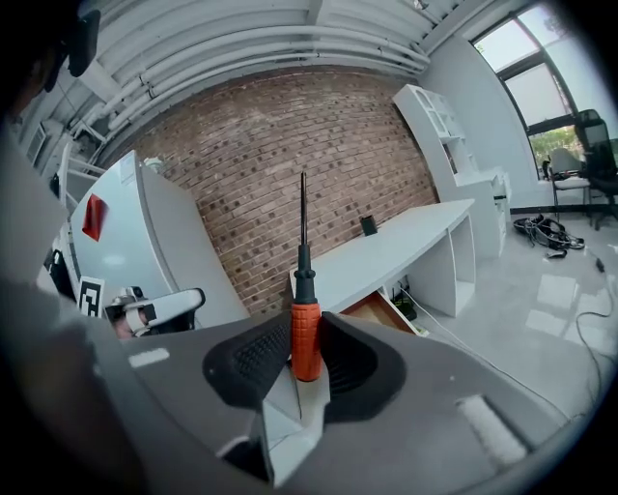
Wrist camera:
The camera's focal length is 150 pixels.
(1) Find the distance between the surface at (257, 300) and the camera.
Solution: About 99.4 cm.
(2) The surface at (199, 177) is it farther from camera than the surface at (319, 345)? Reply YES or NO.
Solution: YES.
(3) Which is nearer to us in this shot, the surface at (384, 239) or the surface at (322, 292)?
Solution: The surface at (322, 292).
